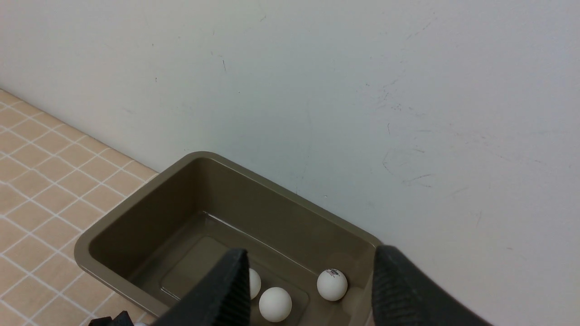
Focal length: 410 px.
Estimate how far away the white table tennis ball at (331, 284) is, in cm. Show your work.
Real span ≈ 4.0 cm
Opposite edges: (321, 273), (343, 296)
Span in pixels = sqrt((343 - 321)^2 + (296 - 273)^2) = 32 px
Depth = focal length * real span / span in pixels = 410 * 4.0 / 32 = 51.2 cm
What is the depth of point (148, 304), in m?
0.40
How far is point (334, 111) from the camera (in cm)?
46.1
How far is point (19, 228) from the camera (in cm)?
53.1
